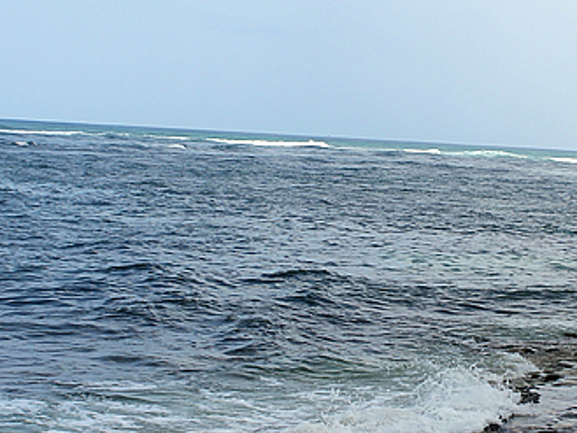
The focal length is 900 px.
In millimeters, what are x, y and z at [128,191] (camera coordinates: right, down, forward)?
(-6455, -1015, 38574)

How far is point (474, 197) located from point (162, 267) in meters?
26.5

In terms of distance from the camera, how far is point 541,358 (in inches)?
515

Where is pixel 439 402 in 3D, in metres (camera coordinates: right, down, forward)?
(1.83, 2.25, 10.70)

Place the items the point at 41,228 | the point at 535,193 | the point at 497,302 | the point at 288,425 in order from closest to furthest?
the point at 288,425, the point at 497,302, the point at 41,228, the point at 535,193

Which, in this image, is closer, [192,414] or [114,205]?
[192,414]

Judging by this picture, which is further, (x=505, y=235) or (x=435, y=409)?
(x=505, y=235)

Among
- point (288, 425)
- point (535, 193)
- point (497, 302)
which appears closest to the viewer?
point (288, 425)

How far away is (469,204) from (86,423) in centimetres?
3122

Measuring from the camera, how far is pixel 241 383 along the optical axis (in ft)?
38.0

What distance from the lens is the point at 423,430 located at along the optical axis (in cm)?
964

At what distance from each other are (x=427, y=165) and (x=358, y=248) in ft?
184

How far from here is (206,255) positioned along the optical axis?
72.0 ft

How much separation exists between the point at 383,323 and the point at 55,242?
10849 millimetres

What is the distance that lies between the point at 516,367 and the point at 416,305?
13.9ft

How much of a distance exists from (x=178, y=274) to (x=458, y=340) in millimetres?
7056

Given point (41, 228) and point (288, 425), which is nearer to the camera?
point (288, 425)

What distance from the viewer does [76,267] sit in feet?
64.3

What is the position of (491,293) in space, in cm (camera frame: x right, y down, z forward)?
(424, 161, 1824)

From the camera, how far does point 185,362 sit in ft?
41.1

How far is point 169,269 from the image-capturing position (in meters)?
19.6

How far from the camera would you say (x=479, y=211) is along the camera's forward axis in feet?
118

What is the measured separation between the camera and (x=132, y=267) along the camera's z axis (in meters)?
19.6
